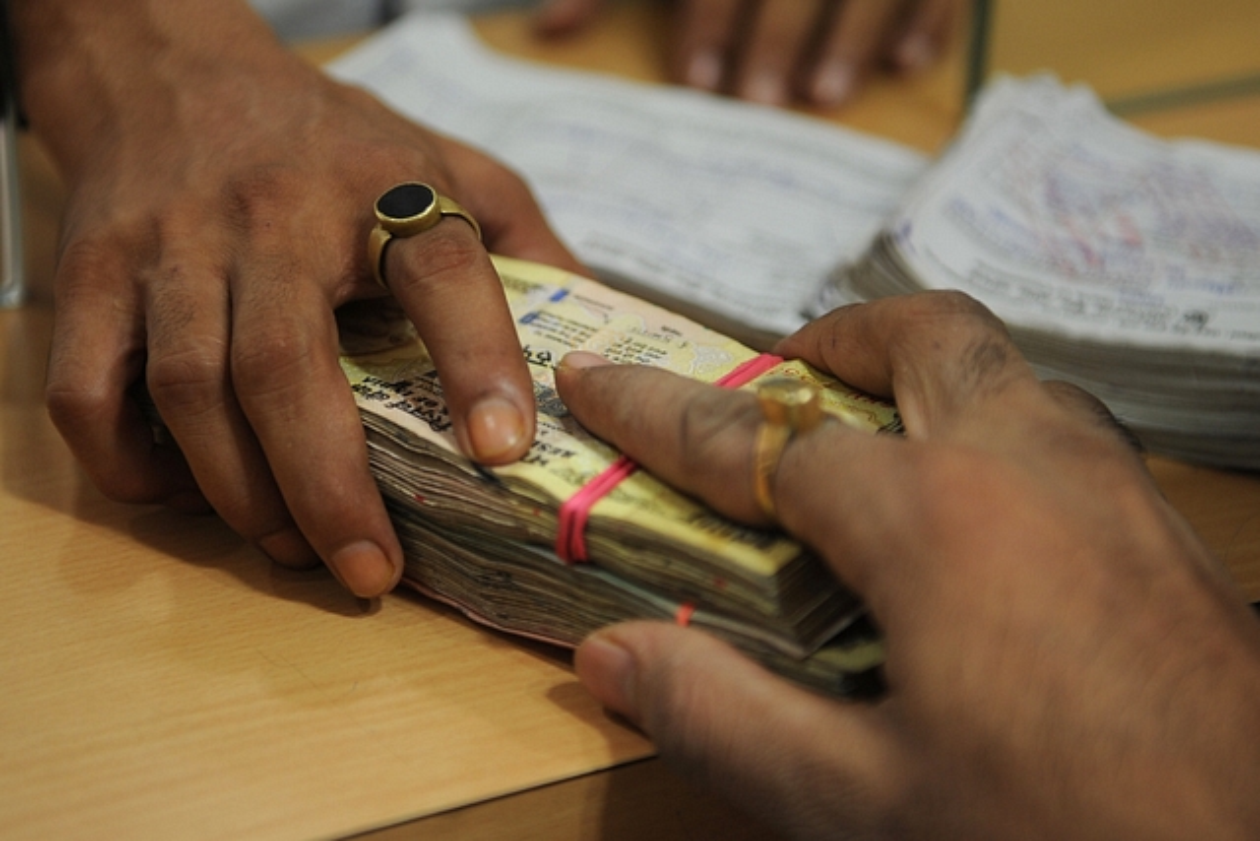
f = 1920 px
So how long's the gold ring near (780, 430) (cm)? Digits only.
2.4
